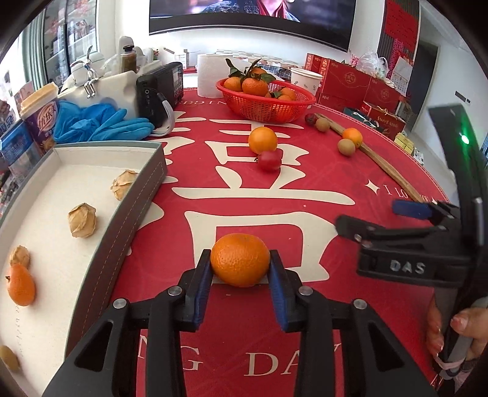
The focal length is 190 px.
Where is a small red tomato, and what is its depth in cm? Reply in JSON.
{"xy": [268, 160], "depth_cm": 18.1}
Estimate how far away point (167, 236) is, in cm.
13.9
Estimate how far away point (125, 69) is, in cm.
17.3
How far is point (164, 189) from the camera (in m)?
0.170
